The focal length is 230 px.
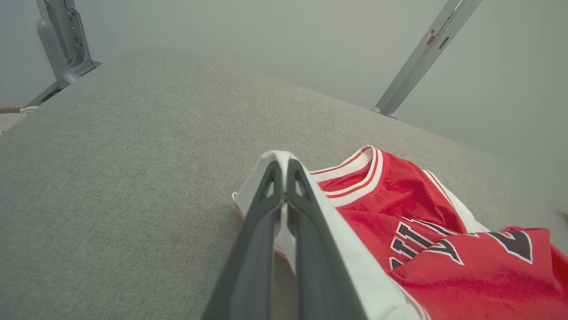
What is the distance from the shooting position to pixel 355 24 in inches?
23.68

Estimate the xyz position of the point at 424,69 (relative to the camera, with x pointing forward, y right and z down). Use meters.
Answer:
(0.674, 0.412, -0.266)

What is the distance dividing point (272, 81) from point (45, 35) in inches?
23.99

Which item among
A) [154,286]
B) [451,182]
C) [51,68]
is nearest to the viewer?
[154,286]

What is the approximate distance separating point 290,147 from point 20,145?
280 millimetres

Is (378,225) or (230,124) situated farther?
(230,124)

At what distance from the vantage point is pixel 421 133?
18.23 inches

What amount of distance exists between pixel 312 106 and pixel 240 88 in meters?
0.123

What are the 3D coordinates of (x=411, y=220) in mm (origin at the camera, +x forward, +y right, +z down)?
(239, 131, 62)

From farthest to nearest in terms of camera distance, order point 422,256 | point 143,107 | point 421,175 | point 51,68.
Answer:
point 51,68 → point 421,175 → point 143,107 → point 422,256

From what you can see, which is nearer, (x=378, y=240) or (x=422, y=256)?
(x=422, y=256)

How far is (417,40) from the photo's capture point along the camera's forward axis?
62.0cm

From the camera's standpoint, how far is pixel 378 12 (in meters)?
0.579

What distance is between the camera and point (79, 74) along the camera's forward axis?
68.0 cm

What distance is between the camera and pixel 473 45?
24.21 inches

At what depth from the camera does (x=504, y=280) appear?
0.189 metres

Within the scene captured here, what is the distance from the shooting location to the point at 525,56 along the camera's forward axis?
0.616m

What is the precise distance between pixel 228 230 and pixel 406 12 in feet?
2.227

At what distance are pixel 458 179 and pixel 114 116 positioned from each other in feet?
1.631

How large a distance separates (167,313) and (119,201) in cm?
10.1

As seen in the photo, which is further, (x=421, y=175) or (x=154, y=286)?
(x=421, y=175)

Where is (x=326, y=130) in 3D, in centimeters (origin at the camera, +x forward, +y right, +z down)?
(34.8, 6.4, -4.5)

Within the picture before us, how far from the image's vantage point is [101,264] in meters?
0.162
